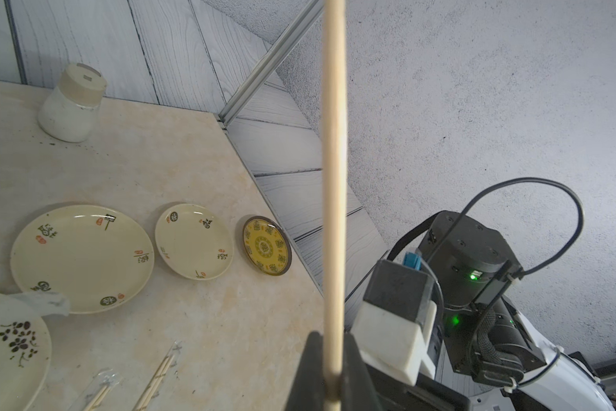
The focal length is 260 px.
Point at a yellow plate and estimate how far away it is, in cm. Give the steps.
Position in the image: (265, 240)
Edge pixels: (248, 219), (285, 272)
Size in pixels = √((285 − 248)² + (272 − 219)²) = 65 px
Actual size ≈ 14.9 cm
Distance from the camera = focal length × actual size / size in pixels = 260 × 14.9 / 65 = 59.6 cm
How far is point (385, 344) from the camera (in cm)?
11.9
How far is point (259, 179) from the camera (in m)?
0.803
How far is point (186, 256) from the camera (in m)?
0.474
